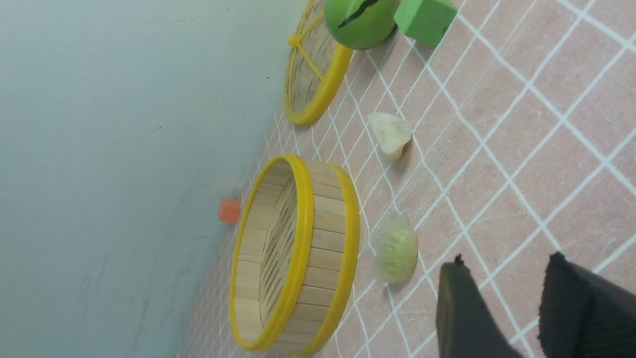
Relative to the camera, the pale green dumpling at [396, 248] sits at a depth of 36 centimeters.
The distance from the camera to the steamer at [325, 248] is 43 centimeters.
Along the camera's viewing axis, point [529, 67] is 30 centimeters out.
